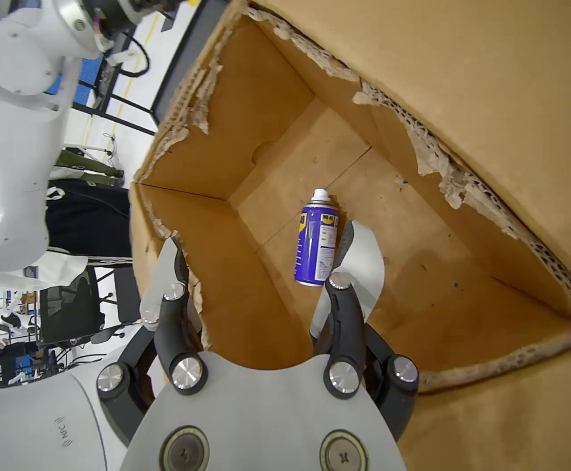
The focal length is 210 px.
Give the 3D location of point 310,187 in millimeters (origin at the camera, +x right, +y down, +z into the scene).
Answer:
(46, -59, 294)

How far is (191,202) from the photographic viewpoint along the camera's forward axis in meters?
0.309

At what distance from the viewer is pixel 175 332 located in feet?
0.235

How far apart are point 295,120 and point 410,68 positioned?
0.238 m

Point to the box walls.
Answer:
(276, 89)

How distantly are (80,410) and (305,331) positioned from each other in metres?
0.322

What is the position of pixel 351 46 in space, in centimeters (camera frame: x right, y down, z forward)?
(3.9, -9.6, 10.4)

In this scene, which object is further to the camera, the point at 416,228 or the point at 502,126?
the point at 416,228

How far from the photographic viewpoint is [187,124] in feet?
0.800

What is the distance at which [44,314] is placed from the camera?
1.016 metres

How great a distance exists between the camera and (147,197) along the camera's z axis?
259 millimetres

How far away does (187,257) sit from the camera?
0.241 m

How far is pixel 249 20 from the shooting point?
0.606ft

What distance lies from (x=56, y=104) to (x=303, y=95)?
1.054 ft

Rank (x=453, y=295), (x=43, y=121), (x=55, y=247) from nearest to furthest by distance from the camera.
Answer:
1. (x=453, y=295)
2. (x=43, y=121)
3. (x=55, y=247)

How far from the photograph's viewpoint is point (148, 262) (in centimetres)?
23.2

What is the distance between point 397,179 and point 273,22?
18.7 cm

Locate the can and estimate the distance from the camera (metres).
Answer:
(316, 241), 0.247 metres

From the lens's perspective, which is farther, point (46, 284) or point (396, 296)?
point (46, 284)
